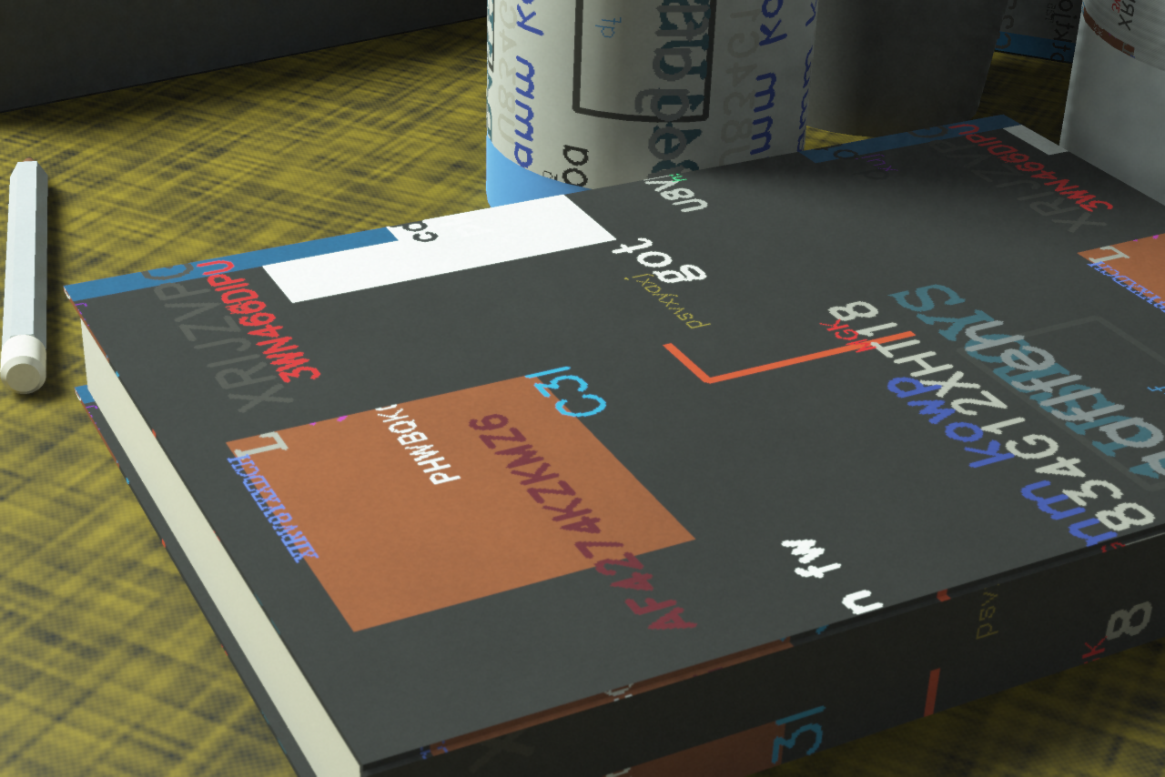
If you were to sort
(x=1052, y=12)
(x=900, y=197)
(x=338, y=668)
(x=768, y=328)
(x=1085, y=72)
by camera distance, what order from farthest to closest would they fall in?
(x=1052, y=12)
(x=1085, y=72)
(x=900, y=197)
(x=768, y=328)
(x=338, y=668)

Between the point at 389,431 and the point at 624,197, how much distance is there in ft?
0.313

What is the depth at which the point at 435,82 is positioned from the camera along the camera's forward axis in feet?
1.583

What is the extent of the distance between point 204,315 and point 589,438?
0.073m

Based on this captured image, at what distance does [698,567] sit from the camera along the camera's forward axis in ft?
0.892

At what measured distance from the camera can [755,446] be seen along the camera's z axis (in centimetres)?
30.0

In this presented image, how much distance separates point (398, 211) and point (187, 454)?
135 mm

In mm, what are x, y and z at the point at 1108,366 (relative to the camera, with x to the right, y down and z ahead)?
(86, -4, 326)

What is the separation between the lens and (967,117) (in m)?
0.471

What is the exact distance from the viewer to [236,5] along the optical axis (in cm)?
47.9

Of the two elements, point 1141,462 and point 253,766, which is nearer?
point 253,766

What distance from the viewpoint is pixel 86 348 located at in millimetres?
342

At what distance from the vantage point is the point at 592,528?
0.279 metres

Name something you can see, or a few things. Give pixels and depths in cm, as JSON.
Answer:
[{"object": "pencil", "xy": [25, 281], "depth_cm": 36.9}]

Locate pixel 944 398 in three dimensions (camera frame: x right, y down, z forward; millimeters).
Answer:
(57, 2, 314)

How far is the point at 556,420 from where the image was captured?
0.999 feet

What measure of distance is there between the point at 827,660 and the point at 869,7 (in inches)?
8.59
